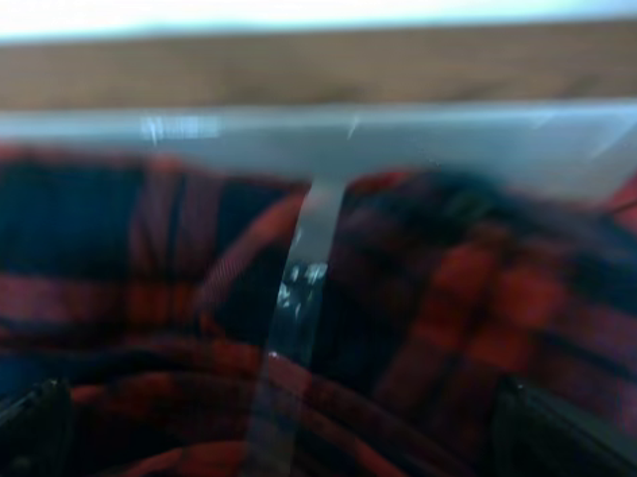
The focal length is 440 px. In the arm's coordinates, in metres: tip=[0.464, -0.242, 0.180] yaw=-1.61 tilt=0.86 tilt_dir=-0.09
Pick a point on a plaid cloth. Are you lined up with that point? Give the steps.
Plaid cloth: pixel (42, 263)
Spot straight below the gripper: (262, 404)
Offset right in the picture ≈ -0.071 m
Offset up in the picture ≈ 0.041 m
Picture right, in the arm's axes = (cos(yaw), sin(yaw)) = (cos(-1.61), sin(-1.61)) = (-0.039, -0.999)
Picture up, in the arm's axes = (-sin(yaw), cos(yaw)) = (0.999, -0.039)
Move = offset right × picture right + offset up × picture up = -0.071 × (-0.039, -0.999) + 0.041 × (0.999, -0.039) = (0.044, 0.069) m
Target = tip + move = (0.464, -0.242) + (0.044, 0.069) = (0.508, -0.173) m
Length of the move = √(0.044² + 0.069²) = 0.082 m
Lined up (within 0.02 m)? 0.082 ≥ 0.02, so no
